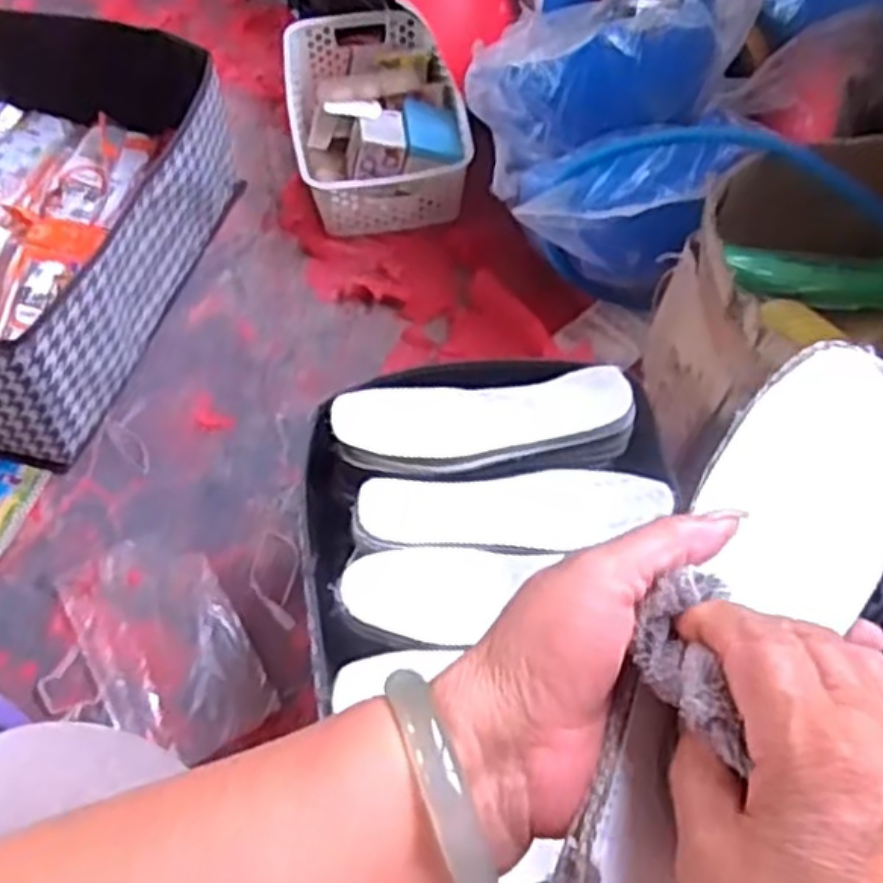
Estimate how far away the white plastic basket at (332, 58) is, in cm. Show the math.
Opposite edges: (374, 11), (374, 235)
Real size: about 26.7 cm
Size in the image = 235 - 11 = 224 px
Focal length: about 950 px
Distance = focal length * real size / size in the image = 950 * 26.7 / 224 = 113.2 cm
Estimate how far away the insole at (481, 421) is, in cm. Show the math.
Opposite edges: (332, 440), (634, 411)
Real size: about 23.8 cm
Size in the image = sqrt((634 - 332)^2 + (440 - 411)^2) = 303 px
Distance = focal length * real size / size in the image = 950 * 23.8 / 303 = 74.6 cm
